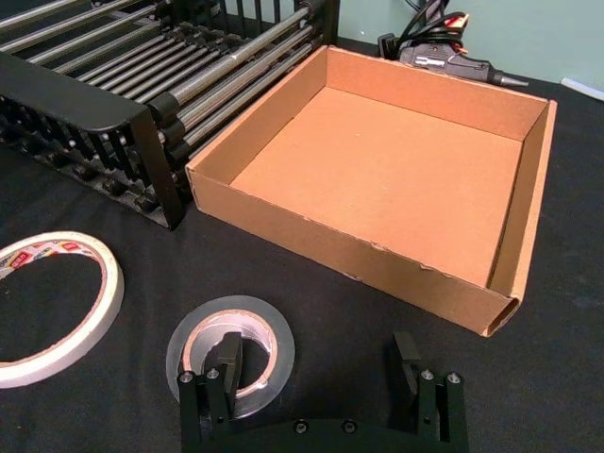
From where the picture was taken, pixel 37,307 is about 213 mm away.
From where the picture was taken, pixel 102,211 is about 262 mm away.
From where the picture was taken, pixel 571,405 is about 179 mm away.
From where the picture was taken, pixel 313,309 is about 213 mm away.
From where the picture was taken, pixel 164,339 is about 200 mm away.
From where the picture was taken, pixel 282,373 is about 178 mm away.
